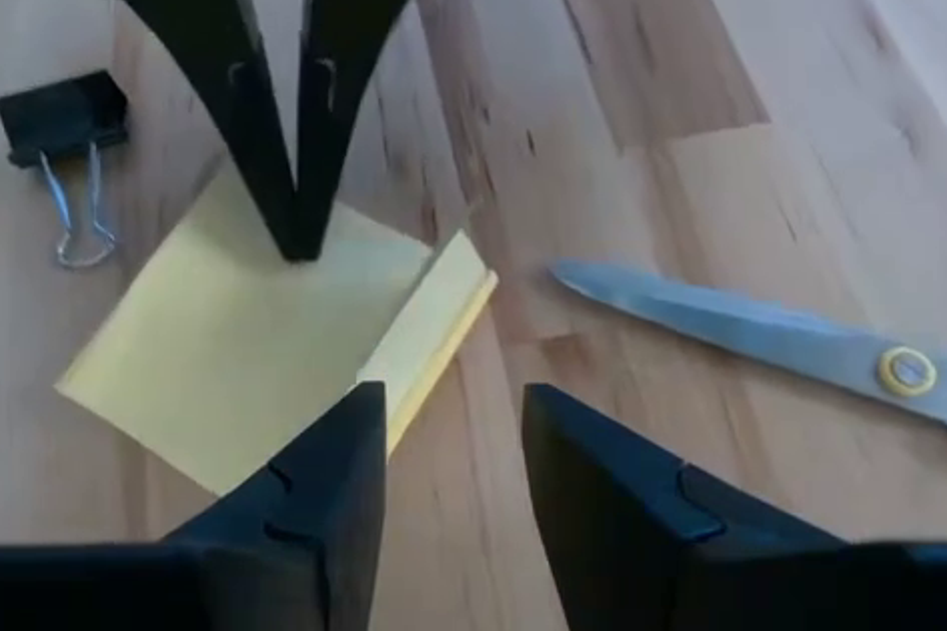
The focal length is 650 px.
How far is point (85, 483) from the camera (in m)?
0.152
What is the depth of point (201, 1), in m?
0.122
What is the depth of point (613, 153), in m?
0.177
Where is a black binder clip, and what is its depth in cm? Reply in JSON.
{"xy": [61, 117], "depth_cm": 18.4}
